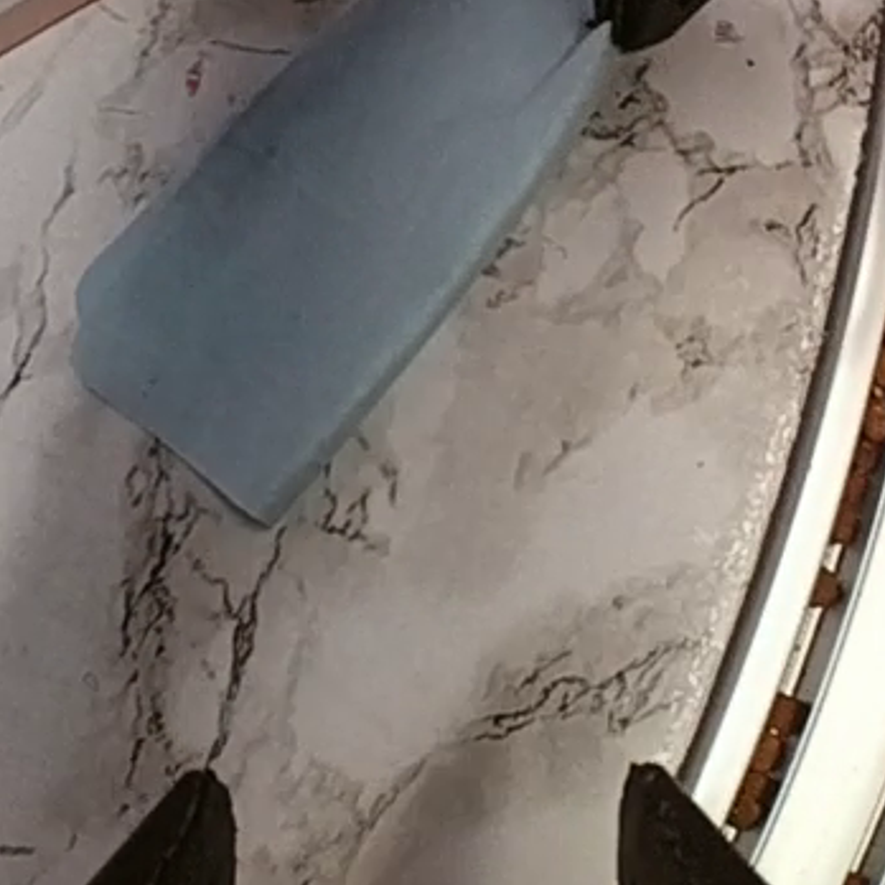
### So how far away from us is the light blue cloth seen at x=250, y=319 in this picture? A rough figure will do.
0.17 meters.

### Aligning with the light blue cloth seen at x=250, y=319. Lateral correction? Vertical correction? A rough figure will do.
0.03 meters left, 0.03 meters up.

